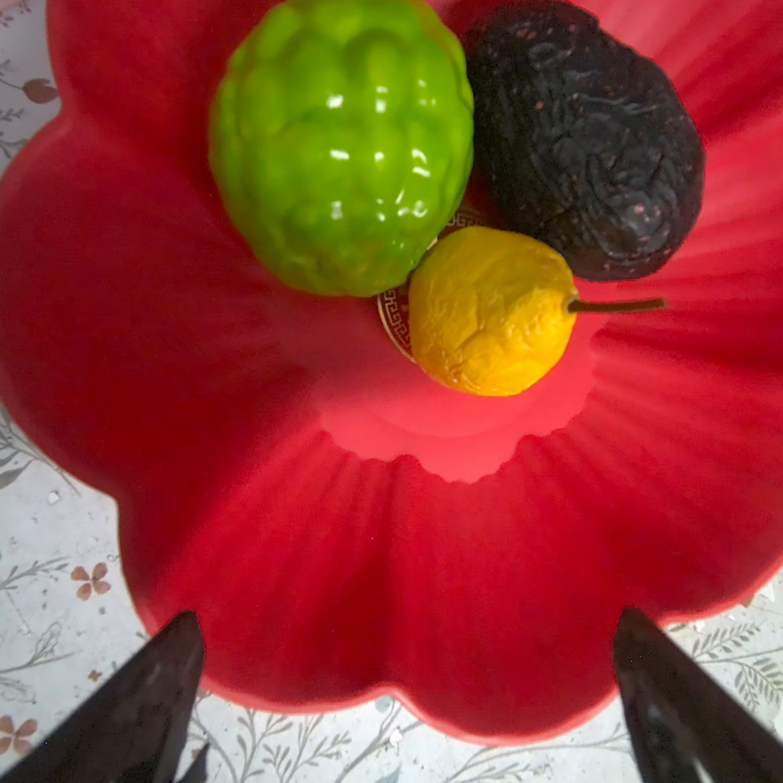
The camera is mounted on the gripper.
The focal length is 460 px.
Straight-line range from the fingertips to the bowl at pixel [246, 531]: 6.8 centimetres.
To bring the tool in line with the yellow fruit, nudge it right.
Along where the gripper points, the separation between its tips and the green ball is 4.7 centimetres.
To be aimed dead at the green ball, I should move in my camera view up.
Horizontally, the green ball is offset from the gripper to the left.
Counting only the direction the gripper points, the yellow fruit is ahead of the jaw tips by 5.7 centimetres.
